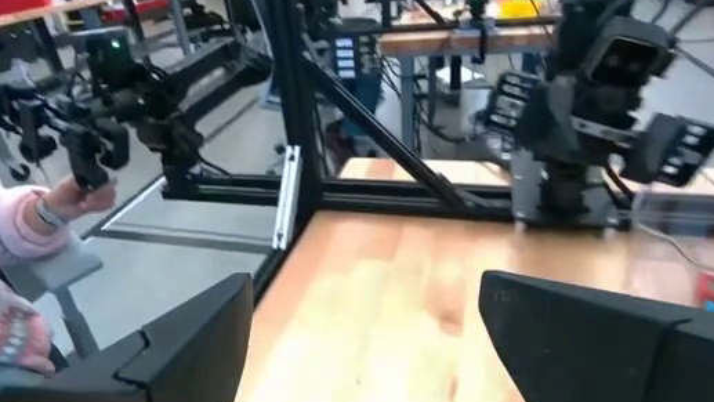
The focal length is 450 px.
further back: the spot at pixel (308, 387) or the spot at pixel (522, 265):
the spot at pixel (522, 265)
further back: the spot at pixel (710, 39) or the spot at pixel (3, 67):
the spot at pixel (710, 39)
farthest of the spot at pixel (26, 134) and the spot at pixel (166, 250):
the spot at pixel (166, 250)
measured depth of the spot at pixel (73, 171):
62.2cm
